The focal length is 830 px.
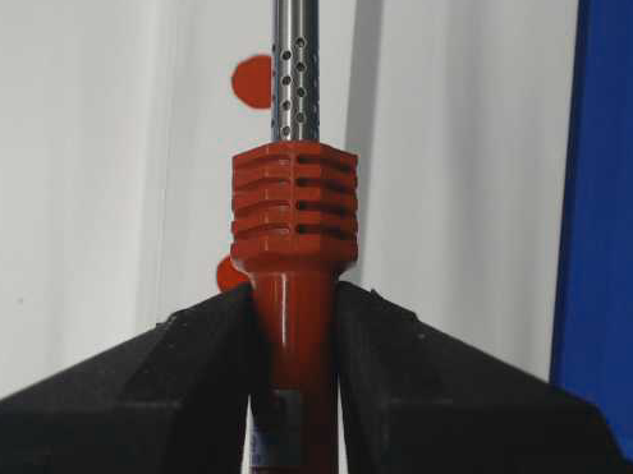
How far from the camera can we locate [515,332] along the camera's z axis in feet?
0.978

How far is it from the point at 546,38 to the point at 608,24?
0.088ft

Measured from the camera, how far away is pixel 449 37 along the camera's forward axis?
0.294 m

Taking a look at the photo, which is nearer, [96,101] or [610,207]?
[96,101]

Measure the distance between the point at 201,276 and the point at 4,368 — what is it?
7.0cm

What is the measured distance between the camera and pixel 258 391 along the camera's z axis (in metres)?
0.149

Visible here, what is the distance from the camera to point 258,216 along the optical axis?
150 mm

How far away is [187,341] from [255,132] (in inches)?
6.50

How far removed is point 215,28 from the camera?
0.880ft

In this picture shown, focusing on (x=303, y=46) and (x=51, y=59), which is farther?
(x=51, y=59)

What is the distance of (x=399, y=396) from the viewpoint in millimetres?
86

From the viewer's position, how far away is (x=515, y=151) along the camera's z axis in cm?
29.9

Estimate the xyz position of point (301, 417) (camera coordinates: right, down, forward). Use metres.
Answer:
(-0.003, 0.032, 0.146)

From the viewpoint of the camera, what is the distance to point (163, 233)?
10.32 inches

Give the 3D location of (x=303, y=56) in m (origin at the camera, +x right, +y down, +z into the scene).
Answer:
(-0.002, -0.034, 0.157)

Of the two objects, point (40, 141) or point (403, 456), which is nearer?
point (403, 456)

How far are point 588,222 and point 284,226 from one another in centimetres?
19.5

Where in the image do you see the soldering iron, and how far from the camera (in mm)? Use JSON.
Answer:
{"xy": [293, 275], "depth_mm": 149}
